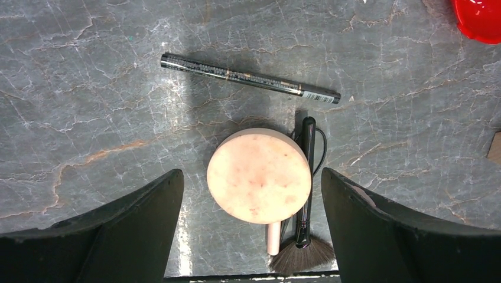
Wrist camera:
Operator: Does the pink stick at x=272, y=239 sit on the left-hand side of the gripper in this picture?
Robot: No.
Operator: For the next grasp on the black fan brush at x=303, y=227, shift left or shift right?
Robot: Right.
Operator: Does the extended centerline of the gripper come within 2 centimetres of the black-gold tube at x=249, y=78?
Robot: Yes.
Operator: From the fingertips, how far forward (along the gripper axis) is the round peach compact at x=259, y=174 (cm)?
Robot: 3.4 centimetres.
Operator: Tell me the sideways distance I'd have to cover to line up with the round peach compact at x=259, y=174. Give it in cm.
Robot: Right by 0.6 centimetres.
